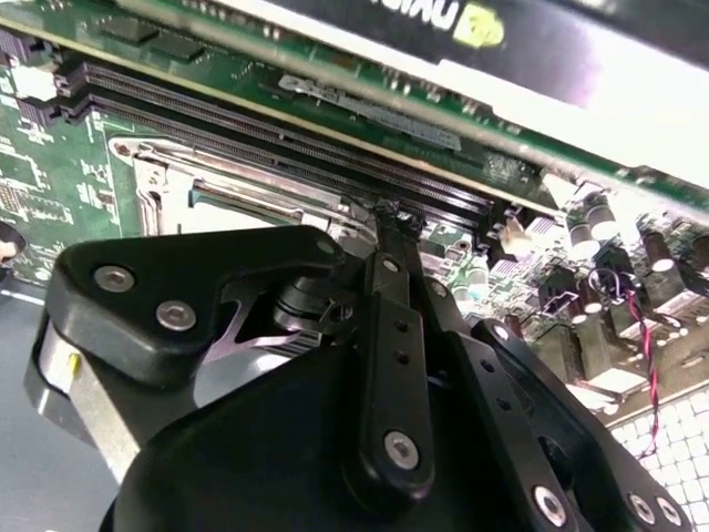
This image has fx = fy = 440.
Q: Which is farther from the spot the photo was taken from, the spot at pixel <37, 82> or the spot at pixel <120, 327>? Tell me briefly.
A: The more distant is the spot at pixel <37, 82>.
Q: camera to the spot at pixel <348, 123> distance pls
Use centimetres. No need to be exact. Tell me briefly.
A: 10 cm from the camera.
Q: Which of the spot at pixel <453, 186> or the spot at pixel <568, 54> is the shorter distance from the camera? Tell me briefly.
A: The spot at pixel <568, 54> is in front.
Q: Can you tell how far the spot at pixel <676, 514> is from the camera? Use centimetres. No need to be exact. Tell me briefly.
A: Depth: 8 cm.
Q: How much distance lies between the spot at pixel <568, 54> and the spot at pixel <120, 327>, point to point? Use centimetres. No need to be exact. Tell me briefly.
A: 7 cm
